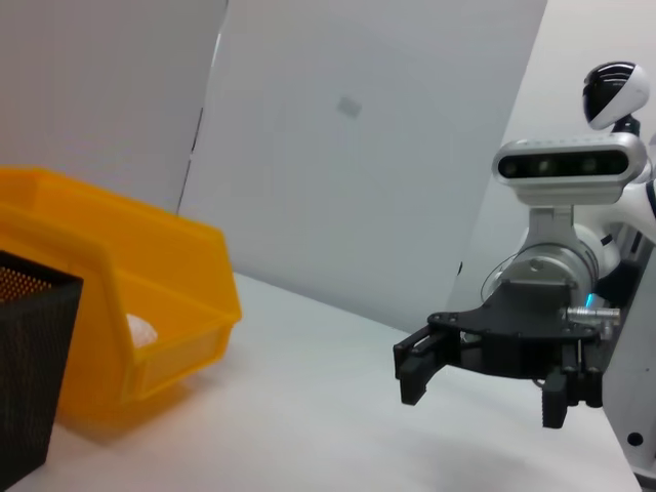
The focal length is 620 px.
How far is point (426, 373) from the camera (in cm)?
39.0
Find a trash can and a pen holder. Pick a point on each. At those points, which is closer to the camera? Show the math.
Trash can: pixel (153, 298), depth ≈ 49.9 cm
Pen holder: pixel (31, 358), depth ≈ 30.1 cm
Depths: 30.1 < 49.9
Closer to the camera: pen holder
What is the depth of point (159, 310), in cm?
49.7
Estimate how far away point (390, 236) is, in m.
0.836
